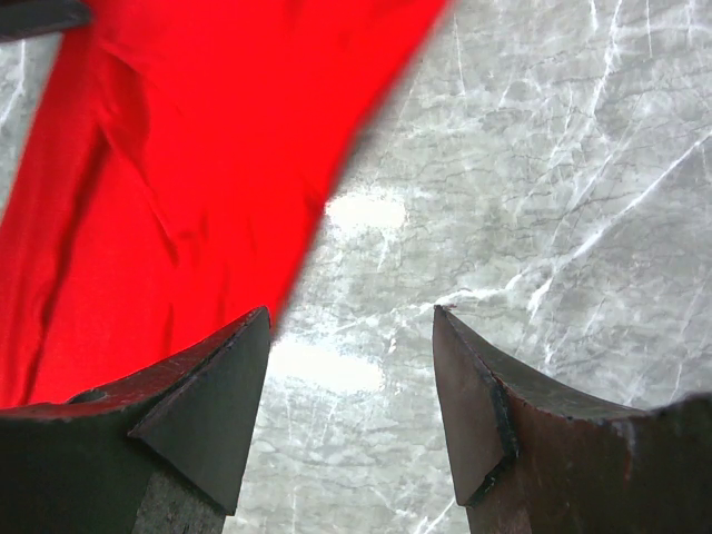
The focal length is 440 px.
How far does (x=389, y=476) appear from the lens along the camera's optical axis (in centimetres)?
27.9

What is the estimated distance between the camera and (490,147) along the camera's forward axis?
0.840ft

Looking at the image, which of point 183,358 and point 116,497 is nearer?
point 116,497

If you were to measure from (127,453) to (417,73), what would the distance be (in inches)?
10.29

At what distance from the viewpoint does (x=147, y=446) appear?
6.8 centimetres

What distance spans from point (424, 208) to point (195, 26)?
0.219 meters

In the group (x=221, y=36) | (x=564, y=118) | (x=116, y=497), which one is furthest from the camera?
(x=221, y=36)

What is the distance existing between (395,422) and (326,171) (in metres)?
0.166

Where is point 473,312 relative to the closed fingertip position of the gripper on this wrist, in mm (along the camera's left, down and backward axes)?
(-70, 10, -111)

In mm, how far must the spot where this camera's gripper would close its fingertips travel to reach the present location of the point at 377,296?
131

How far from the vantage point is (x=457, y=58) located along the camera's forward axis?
261 mm

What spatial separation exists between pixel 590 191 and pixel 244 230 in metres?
0.219

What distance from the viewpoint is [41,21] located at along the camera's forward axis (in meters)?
0.329

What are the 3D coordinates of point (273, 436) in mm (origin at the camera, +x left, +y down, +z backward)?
(64, 121, -307)

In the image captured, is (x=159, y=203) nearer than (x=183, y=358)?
No

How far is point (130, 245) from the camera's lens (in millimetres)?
342

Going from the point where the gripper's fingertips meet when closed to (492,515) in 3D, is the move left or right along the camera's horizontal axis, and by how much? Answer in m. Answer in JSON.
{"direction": "right", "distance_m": 0.029}

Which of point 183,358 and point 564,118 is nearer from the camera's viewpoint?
point 183,358

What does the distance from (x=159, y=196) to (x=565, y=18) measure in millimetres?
293

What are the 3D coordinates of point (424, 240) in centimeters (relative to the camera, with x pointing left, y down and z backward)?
(-3.7, -1.5, -26.9)

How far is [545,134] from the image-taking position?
246 mm

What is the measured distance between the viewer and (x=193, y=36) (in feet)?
1.043

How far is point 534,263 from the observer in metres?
0.249

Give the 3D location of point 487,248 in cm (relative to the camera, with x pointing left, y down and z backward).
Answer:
(-7.2, -0.9, -25.7)

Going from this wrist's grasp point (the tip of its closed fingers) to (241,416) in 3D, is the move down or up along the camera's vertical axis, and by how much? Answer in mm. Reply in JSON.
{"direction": "down", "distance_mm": 22}

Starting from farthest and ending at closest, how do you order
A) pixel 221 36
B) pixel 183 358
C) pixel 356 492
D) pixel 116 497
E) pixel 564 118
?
pixel 221 36, pixel 356 492, pixel 564 118, pixel 183 358, pixel 116 497

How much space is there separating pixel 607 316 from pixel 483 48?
0.169m
